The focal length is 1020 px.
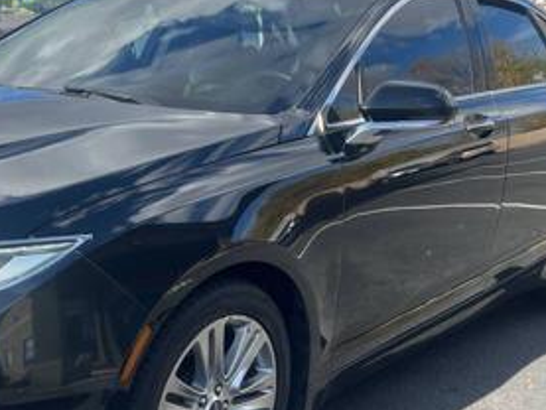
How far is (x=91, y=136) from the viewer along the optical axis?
2951 mm

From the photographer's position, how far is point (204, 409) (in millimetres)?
2840

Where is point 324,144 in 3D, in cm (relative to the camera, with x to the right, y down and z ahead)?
(16, -19, 329)

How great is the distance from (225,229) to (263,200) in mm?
213

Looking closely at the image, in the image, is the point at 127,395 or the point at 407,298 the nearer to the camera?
the point at 127,395

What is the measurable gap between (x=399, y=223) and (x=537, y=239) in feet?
4.86

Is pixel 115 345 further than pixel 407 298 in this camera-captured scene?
No

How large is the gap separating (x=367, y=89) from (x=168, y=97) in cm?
68

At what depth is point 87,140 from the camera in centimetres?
291

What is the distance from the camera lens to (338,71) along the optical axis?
3477 millimetres

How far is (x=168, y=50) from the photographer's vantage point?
379 cm

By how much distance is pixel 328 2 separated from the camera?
3834mm

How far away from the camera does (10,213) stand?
7.87ft

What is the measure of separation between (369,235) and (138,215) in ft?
3.63

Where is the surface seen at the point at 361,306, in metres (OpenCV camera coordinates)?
(0.30, 0.34, 3.48)

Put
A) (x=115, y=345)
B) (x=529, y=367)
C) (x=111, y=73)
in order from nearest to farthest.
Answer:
(x=115, y=345)
(x=111, y=73)
(x=529, y=367)

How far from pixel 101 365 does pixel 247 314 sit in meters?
0.59

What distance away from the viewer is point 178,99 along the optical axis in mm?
3477

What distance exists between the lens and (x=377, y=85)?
361cm

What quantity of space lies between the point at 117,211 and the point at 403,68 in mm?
1634

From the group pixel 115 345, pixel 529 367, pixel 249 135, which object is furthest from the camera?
pixel 529 367

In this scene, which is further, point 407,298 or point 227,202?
point 407,298

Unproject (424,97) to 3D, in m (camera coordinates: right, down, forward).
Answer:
(0.48, -0.34, 3.38)
